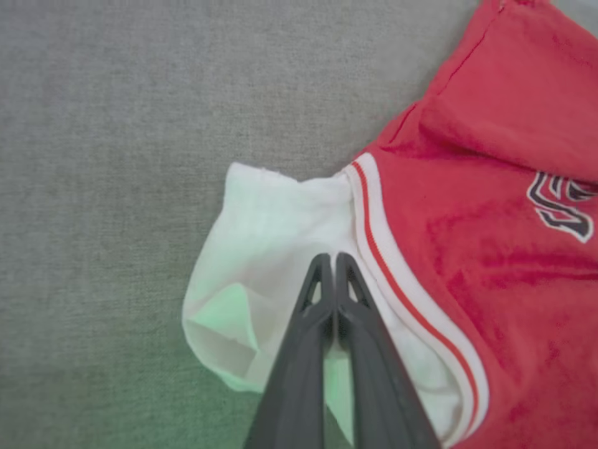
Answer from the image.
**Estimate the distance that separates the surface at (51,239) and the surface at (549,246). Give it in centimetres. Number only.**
21.3

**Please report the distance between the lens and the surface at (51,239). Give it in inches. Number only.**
4.8

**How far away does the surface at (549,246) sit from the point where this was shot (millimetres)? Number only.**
135

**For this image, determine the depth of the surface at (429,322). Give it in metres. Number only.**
0.118

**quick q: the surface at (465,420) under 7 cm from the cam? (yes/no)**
no

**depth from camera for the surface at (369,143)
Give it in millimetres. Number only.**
150

